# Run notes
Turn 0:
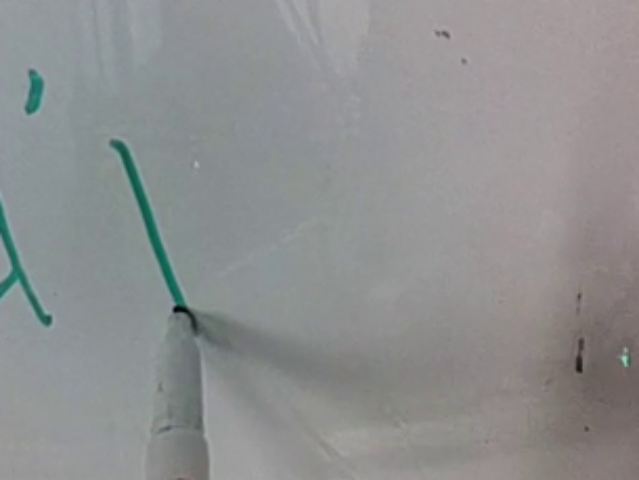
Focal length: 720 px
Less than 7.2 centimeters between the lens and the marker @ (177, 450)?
Nope
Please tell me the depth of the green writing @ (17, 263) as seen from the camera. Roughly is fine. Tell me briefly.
The camera is 14 centimeters from the green writing @ (17, 263).
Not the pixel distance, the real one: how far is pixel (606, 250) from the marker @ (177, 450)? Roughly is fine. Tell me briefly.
Estimated: 7 centimeters.
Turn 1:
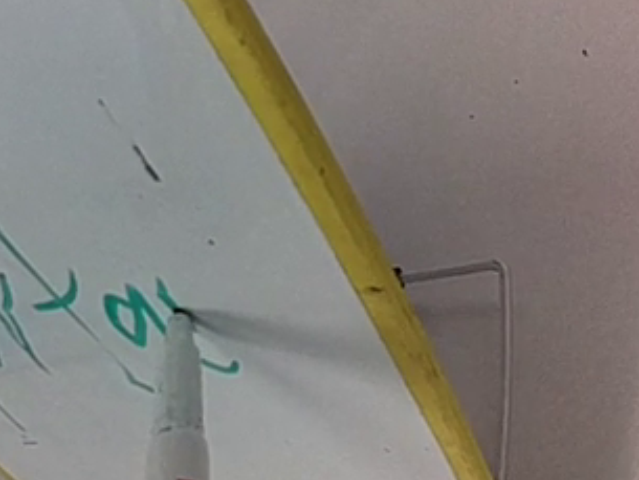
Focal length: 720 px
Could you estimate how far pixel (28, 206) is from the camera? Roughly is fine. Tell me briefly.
The camera is 13 centimeters from pixel (28, 206).
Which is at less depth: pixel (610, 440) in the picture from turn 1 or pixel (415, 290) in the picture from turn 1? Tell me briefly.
The nearer one is pixel (610, 440) in the picture from turn 1.
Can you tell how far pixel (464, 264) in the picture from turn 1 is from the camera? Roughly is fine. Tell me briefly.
It's 33 centimeters away.
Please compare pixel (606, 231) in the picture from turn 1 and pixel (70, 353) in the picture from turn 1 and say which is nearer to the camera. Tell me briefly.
pixel (70, 353) in the picture from turn 1
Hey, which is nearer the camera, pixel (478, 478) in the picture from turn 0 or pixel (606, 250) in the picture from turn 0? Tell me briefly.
Pixel (606, 250) in the picture from turn 0, by the look of it.
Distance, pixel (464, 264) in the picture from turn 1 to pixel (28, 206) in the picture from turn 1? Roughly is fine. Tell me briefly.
Close to 24 centimeters.
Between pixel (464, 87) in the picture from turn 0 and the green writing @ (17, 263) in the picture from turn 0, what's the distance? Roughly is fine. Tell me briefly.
~10 centimeters
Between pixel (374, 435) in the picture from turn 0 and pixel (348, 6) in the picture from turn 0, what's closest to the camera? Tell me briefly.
Pixel (348, 6) in the picture from turn 0 is in front.
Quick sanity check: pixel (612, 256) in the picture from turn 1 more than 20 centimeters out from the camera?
Yep
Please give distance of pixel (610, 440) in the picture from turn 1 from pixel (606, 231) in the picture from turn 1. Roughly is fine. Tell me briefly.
Just about 9 centimeters.
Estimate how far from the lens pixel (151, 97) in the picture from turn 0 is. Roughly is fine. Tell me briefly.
The depth is 12 centimeters.
